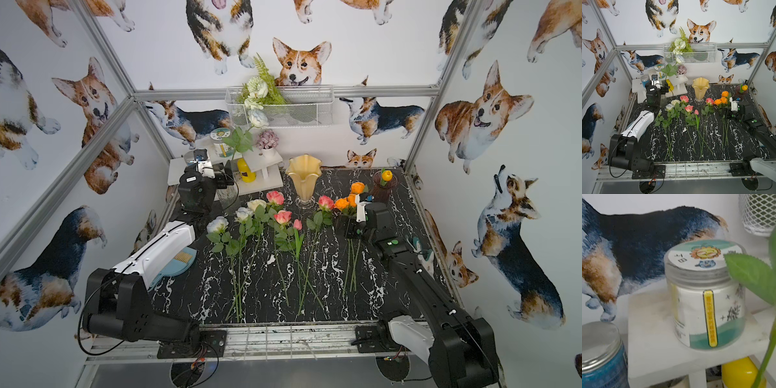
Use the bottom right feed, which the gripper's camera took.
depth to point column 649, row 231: 0.39 m
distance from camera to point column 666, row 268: 0.22 m
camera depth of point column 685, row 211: 0.37 m
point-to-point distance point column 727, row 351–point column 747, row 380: 0.13 m
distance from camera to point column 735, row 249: 0.23 m
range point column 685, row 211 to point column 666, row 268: 0.18 m
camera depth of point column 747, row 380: 0.34 m
